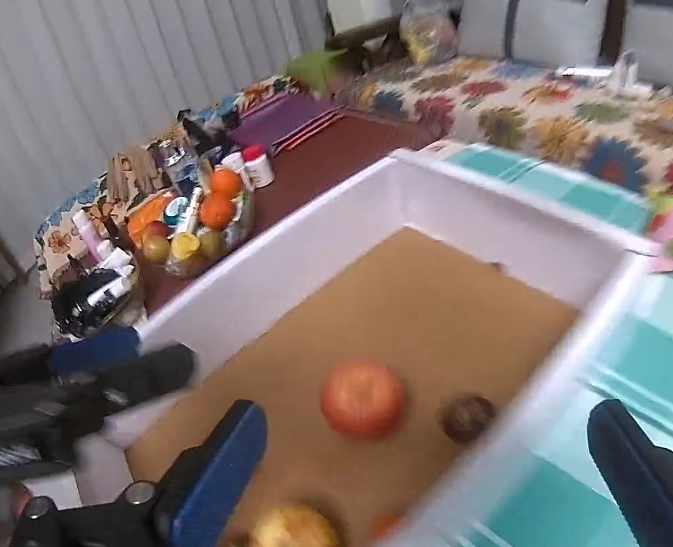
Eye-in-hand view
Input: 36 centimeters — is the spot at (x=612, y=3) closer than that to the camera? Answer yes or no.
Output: no
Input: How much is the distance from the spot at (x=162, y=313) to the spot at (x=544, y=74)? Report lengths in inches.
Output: approx. 46.5 inches
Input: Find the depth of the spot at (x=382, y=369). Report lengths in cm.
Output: approx. 31.7 centimeters
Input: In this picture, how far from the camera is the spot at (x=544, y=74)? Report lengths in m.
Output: approx. 1.022 meters
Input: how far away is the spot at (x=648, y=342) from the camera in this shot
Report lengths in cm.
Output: approx. 29.8 centimeters
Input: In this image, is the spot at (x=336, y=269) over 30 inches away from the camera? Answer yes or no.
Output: no
